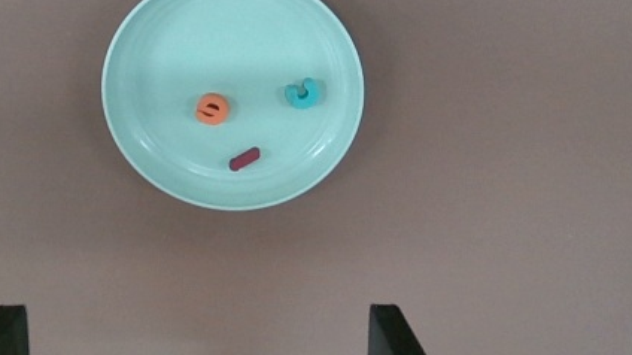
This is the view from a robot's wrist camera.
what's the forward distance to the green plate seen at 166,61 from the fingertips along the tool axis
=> 29.0 cm.
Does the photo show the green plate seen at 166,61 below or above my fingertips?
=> Above.
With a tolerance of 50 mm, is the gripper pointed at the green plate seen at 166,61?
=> No.
